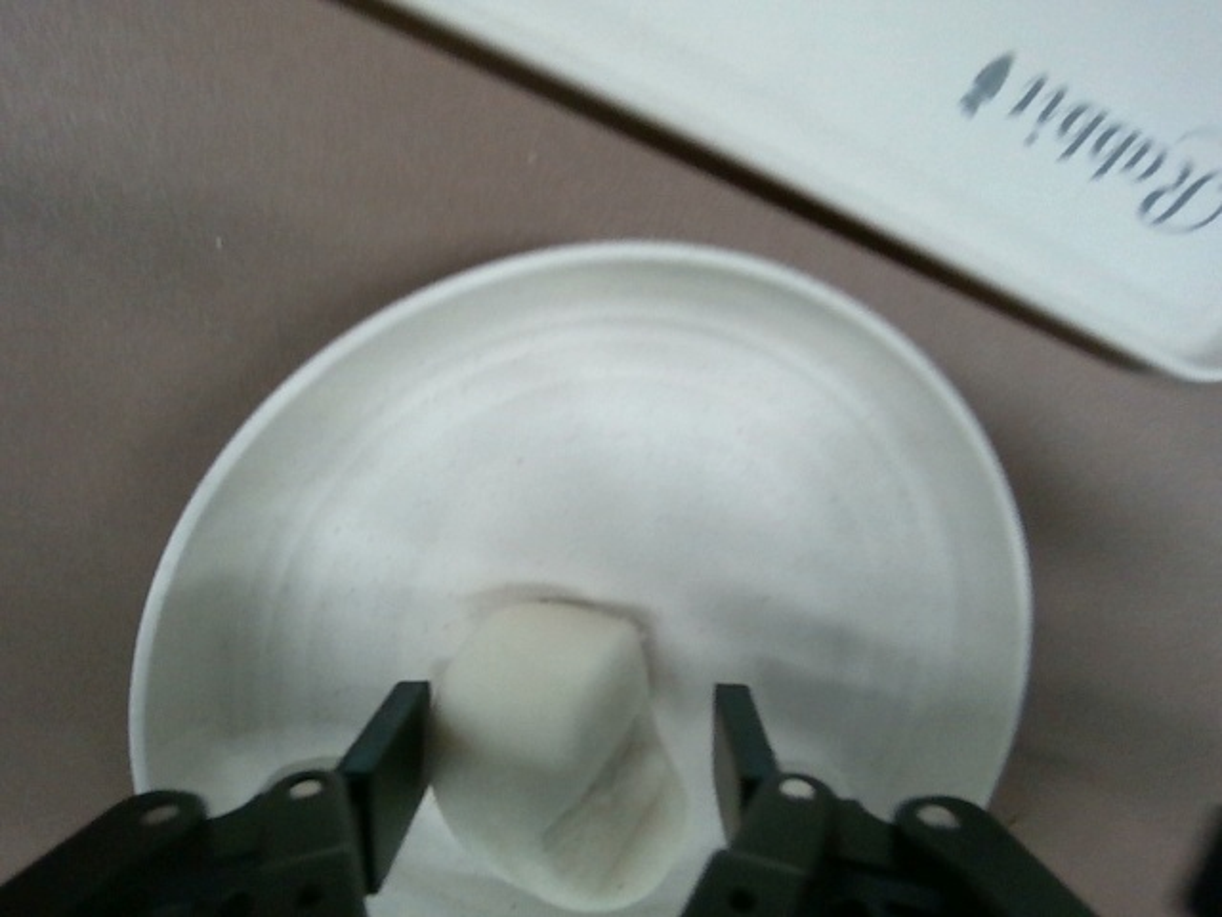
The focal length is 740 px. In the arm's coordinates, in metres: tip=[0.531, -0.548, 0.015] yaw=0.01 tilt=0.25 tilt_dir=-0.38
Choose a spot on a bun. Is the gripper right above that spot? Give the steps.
Bun: at (547, 734)
Where the gripper would land: (570, 746)
Error right in the image ≈ -0.007 m
Error up in the image ≈ 0.015 m
Image right, in the arm's axes = (cos(yaw), sin(yaw)) = (cos(0.01), sin(0.01)) = (1.000, 0.010)
Image up, in the arm's axes = (-sin(yaw), cos(yaw)) = (-0.010, 1.000)
Move = error right · image right + error up · image up = -0.007 · (1.000, 0.010) + 0.015 · (-0.010, 1.000) = (-0.007, 0.015) m
Target = tip + move = (0.531, -0.548) + (-0.007, 0.015) = (0.524, -0.533) m
Length of the move = √((-0.007)² + 0.015²) = 0.017 m
Lined up (within 0.02 m)? 0.017 < 0.02, so yes
